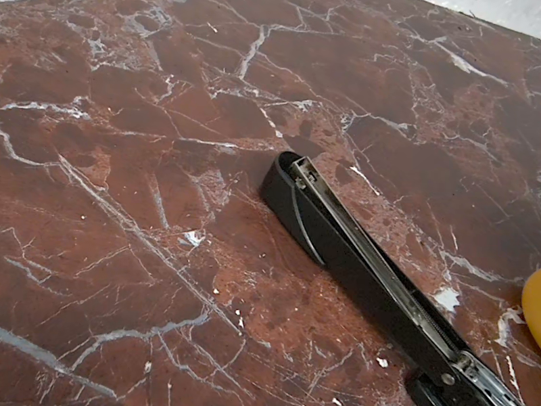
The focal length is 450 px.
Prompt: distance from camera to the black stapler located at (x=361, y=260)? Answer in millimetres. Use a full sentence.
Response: The estimated depth of the black stapler located at (x=361, y=260) from the camera is 282 mm.

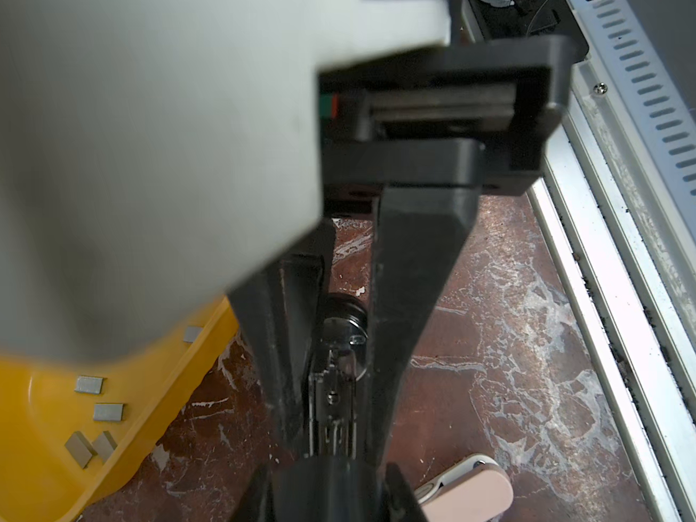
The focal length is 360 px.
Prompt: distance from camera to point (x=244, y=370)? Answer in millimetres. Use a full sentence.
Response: The estimated depth of point (x=244, y=370) from the camera is 290 mm.

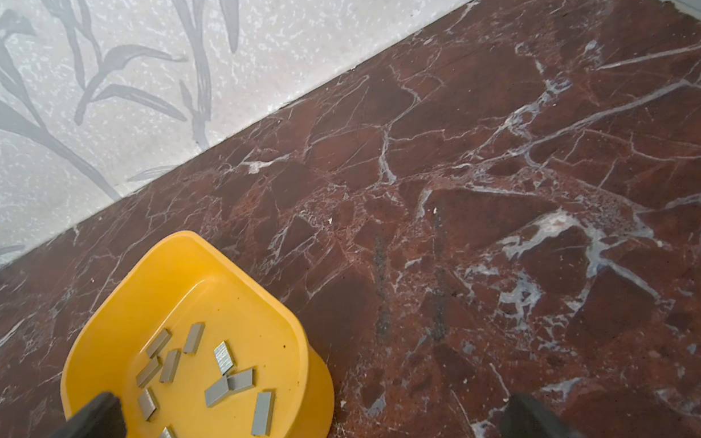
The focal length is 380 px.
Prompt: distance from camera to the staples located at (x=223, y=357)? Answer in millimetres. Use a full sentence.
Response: The estimated depth of the staples located at (x=223, y=357) from the camera is 333 mm.

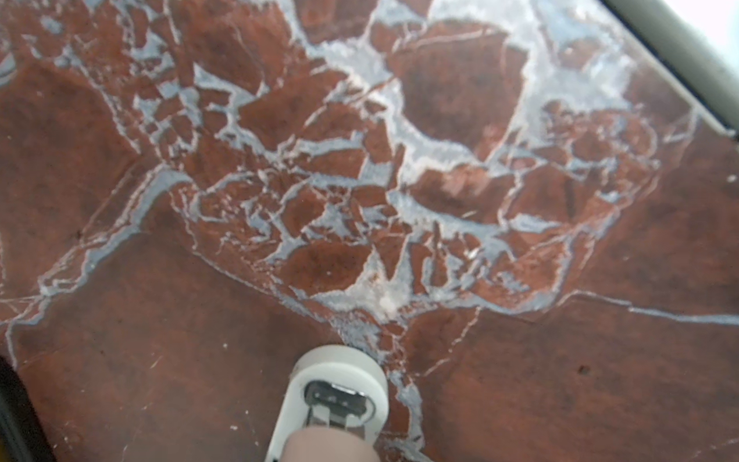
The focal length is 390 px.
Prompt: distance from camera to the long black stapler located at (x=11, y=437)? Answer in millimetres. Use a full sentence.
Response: The estimated depth of the long black stapler located at (x=11, y=437) from the camera is 110 mm.

